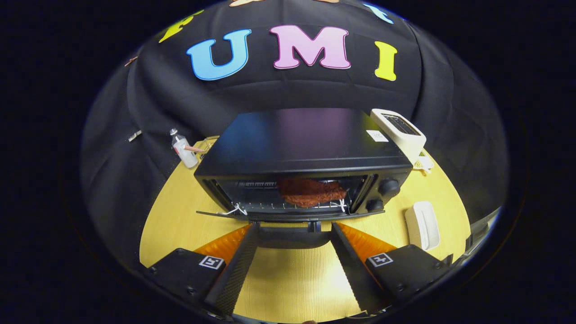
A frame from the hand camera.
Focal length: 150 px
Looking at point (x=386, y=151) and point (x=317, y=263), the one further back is point (x=317, y=263).
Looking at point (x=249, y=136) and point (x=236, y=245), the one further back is point (x=249, y=136).
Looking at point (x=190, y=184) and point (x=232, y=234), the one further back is point (x=190, y=184).
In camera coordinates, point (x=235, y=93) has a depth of 579 mm.
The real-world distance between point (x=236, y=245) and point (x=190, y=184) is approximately 456 mm.
